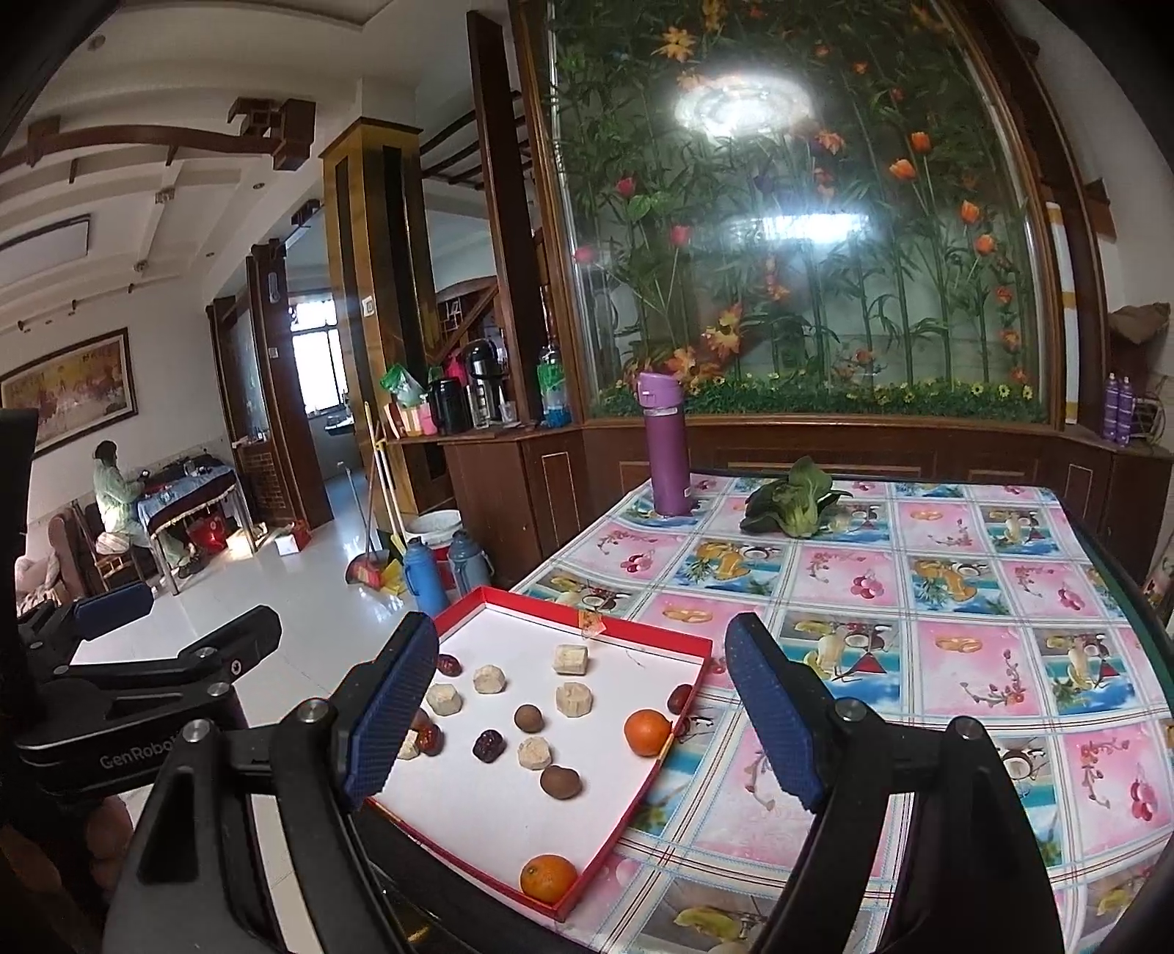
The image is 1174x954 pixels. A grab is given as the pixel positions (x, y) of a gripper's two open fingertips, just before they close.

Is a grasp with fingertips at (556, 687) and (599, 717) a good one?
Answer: Yes

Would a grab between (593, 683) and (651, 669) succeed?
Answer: No

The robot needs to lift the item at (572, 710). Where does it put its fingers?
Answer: [[542, 708], [605, 698]]

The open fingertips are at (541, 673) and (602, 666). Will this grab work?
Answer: Yes

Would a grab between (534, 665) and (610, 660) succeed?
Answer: Yes

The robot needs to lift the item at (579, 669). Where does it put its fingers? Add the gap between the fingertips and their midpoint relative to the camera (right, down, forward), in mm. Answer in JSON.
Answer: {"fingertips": [[530, 670], [613, 665]], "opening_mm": 74, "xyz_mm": [-9, 150, 375]}

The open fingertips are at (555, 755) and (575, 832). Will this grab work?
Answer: No

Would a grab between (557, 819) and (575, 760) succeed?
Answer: Yes

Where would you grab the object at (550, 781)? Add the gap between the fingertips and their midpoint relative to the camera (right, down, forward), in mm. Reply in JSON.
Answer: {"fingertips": [[554, 812], [568, 765]], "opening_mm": 40, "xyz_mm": [-13, 194, 256]}

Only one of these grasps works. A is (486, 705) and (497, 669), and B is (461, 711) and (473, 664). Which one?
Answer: A

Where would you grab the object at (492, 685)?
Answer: [[486, 712], [498, 664]]

